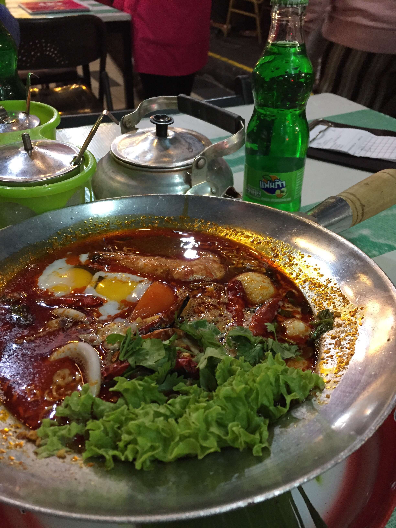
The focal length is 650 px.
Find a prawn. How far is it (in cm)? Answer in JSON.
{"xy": [162, 265], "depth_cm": 50.5}
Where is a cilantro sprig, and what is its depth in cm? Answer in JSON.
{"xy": [258, 345], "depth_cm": 41.7}
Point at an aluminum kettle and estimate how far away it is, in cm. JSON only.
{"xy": [169, 152], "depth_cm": 54.6}
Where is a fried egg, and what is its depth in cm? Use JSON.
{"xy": [116, 290], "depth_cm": 47.9}
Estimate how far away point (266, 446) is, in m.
0.356
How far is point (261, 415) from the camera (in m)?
0.374
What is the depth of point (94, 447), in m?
0.353
